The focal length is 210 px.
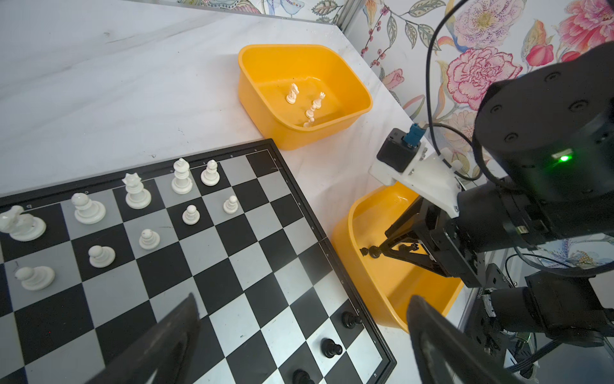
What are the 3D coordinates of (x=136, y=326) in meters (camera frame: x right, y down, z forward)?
(-0.136, 0.107, 0.175)

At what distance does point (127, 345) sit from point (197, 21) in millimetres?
476

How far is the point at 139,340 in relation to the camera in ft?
0.23

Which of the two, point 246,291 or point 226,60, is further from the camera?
point 226,60

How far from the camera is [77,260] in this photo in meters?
0.18

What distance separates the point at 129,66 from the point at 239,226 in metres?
0.27

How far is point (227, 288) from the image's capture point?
21.5 cm

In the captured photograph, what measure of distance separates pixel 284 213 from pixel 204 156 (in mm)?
120

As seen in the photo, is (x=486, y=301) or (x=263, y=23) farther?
(x=263, y=23)

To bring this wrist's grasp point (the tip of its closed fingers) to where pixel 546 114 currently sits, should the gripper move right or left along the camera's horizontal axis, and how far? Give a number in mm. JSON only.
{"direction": "right", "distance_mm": 139}

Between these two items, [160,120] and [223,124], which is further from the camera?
[223,124]

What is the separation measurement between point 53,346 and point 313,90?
18.62 inches

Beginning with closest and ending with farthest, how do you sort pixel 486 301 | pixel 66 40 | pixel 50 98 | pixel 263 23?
1. pixel 50 98
2. pixel 66 40
3. pixel 486 301
4. pixel 263 23

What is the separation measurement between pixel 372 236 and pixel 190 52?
1.366ft

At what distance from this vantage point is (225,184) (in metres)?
0.26

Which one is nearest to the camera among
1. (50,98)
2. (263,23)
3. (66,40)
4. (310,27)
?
(50,98)

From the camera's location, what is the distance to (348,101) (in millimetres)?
463

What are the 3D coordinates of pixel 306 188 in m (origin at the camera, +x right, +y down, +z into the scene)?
(0.004, 0.003, 0.341)

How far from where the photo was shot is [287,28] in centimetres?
54.1

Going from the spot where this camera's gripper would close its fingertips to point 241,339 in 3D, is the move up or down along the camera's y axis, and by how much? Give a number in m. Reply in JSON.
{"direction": "down", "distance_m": 0.083}

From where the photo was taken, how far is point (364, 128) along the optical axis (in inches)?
19.35

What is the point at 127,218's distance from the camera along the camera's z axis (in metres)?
0.20

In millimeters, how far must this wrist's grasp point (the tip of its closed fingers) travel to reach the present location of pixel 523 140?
154

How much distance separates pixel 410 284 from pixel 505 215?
201mm

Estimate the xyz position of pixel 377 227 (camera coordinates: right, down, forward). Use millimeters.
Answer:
(124, 65, 365)

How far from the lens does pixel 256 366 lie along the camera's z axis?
19.7 centimetres

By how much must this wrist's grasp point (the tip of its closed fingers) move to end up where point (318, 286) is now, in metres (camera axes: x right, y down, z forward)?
(0.018, 0.061, 0.162)
